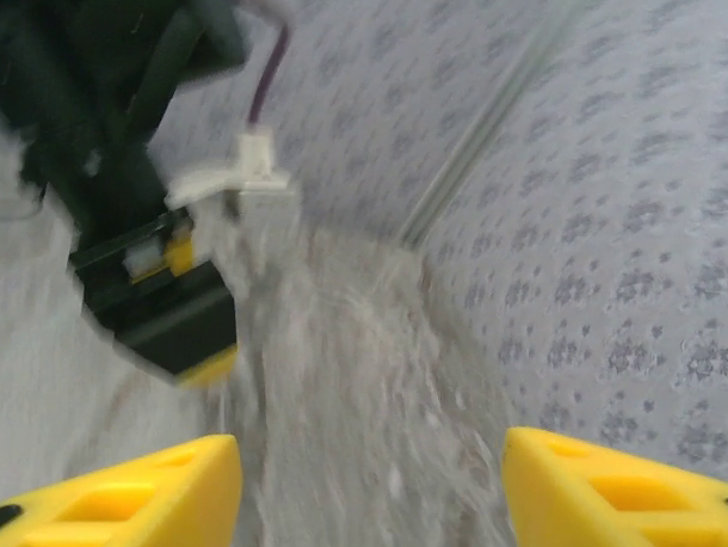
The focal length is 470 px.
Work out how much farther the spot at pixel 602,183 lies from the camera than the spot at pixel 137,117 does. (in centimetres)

Approx. 39.8 centimetres

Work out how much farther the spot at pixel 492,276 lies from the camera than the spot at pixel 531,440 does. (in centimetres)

Approx. 67.4 centimetres

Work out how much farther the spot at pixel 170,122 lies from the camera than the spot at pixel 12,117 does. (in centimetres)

Approx. 41.7 centimetres

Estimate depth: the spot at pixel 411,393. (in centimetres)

Approx. 55.7 centimetres

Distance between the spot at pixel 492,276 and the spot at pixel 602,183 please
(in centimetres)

Approx. 21.6 centimetres

